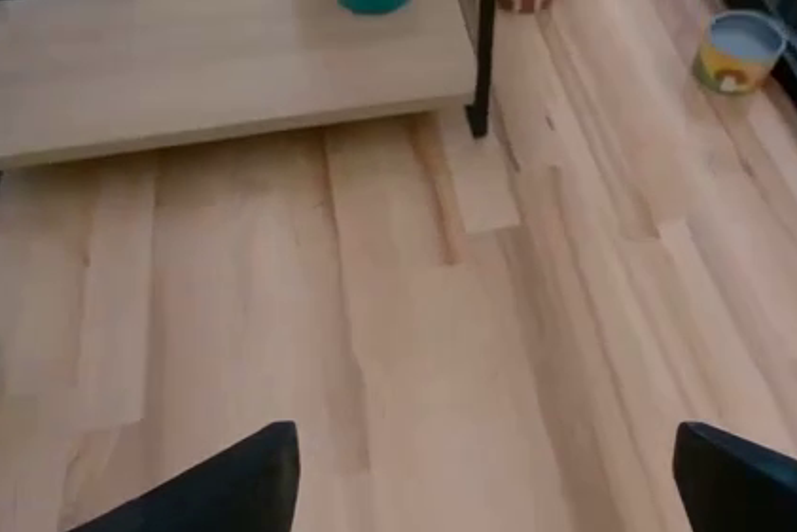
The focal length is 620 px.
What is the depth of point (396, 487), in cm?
36.7
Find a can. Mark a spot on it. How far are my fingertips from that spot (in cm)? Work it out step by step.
Where the fingertips would meet: pixel (496, 445), depth ~ 10.9 cm
Can: pixel (743, 42), depth ~ 50.3 cm
Forward = object depth - fingertip depth = 50.3 - 10.9 = 39.4 cm
Right of the fingertips ~ 24.2 cm
Down from the fingertips ~ -26.3 cm
Total distance = sqrt(forward**2 + right**2 + down**2) = sqrt(39.4**2 + 24.2**2 + (-26.3)**2) = 53.2 cm
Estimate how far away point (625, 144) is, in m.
0.496
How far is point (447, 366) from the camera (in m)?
0.404
